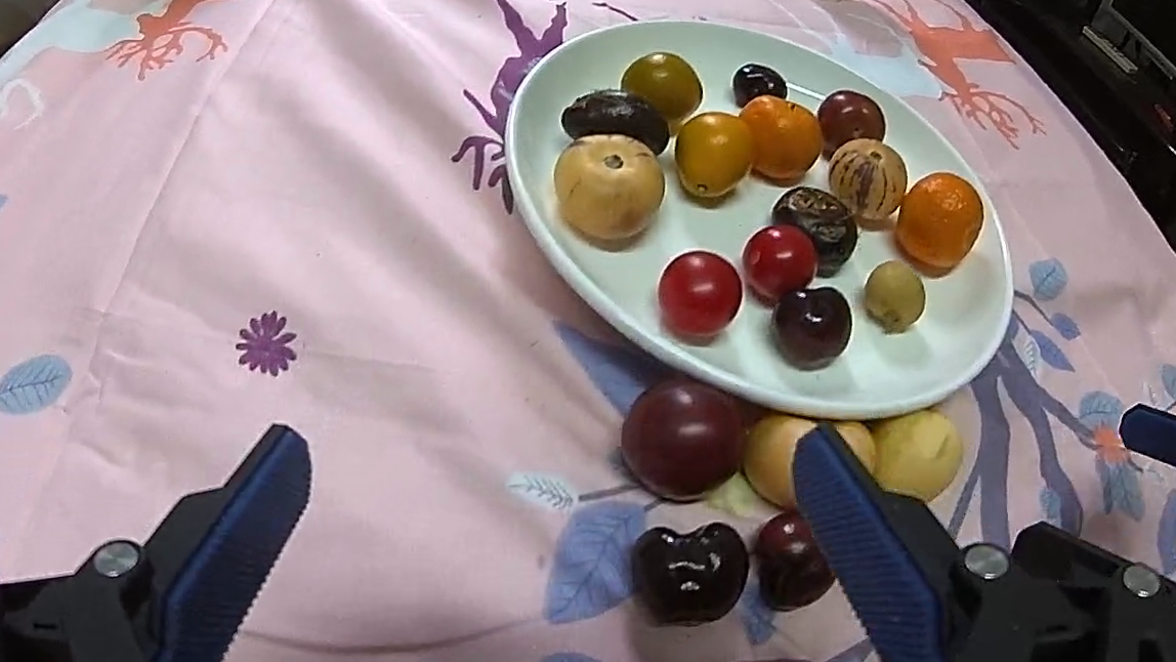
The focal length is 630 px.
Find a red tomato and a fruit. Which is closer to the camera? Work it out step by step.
Red tomato: at (700, 289), depth ≈ 22.4 cm
Fruit: at (609, 177), depth ≈ 24.8 cm
Depths: 22.4 < 24.8
Answer: red tomato
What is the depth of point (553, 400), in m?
0.222
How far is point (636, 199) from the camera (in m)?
0.249
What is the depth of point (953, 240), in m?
0.256
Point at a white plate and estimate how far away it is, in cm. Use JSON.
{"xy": [887, 372], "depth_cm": 23.3}
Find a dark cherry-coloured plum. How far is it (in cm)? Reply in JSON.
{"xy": [688, 576], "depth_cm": 16.3}
